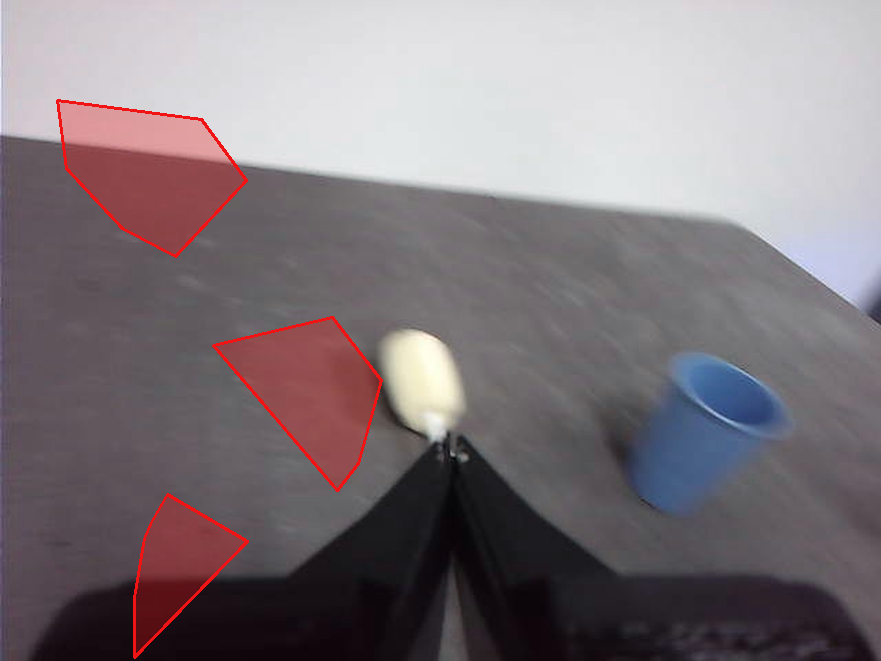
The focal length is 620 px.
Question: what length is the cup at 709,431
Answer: My estimate is 12.3 cm.

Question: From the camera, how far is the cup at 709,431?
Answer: Around 42.4 cm.

